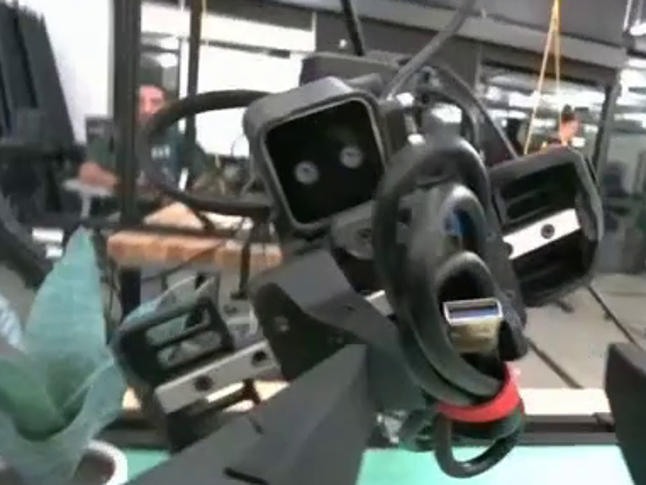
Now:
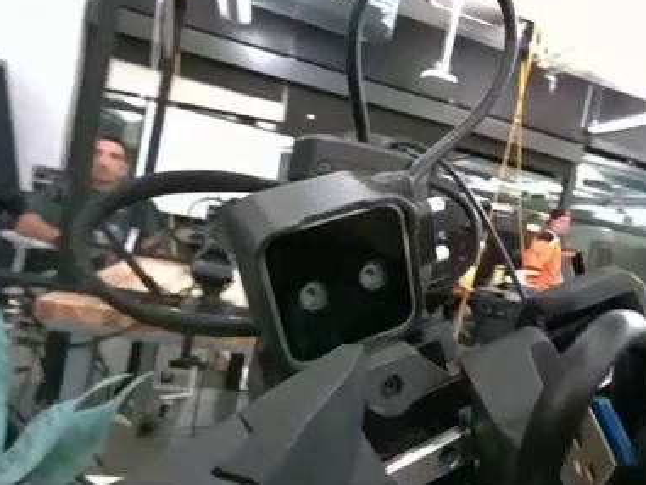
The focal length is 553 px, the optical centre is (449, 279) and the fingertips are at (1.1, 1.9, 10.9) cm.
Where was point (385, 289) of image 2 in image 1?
[363, 167]
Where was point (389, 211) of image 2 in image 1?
[357, 103]
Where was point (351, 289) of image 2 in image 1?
[337, 167]
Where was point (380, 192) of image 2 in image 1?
[352, 90]
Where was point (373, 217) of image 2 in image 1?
[347, 110]
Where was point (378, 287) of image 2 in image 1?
[357, 165]
